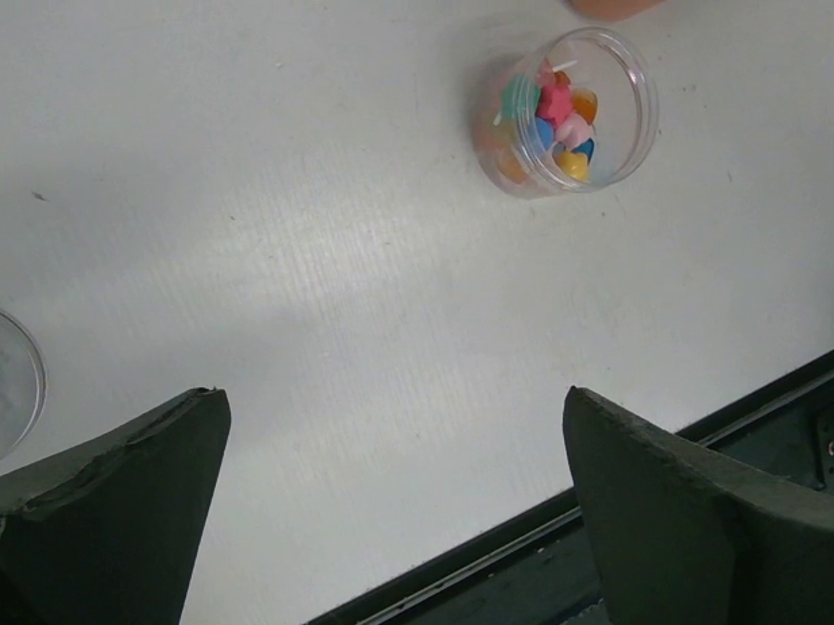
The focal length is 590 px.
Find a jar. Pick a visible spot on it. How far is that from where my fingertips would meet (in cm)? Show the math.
Where the fingertips would meet: at (393, 402), depth ≈ 14.9 cm
Jar: at (590, 64), depth ≈ 33.5 cm
Forward = object depth - fingertip depth = 33.5 - 14.9 = 18.6 cm
Right of the fingertips ≈ 11.2 cm
Down from the fingertips ≈ -17.1 cm
Distance = √(forward² + right² + down²) = √(18.6² + 11.2² + (-17.1)²) = 27.6 cm
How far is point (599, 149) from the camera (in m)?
0.379
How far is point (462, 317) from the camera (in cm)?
36.3
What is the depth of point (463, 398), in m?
0.370
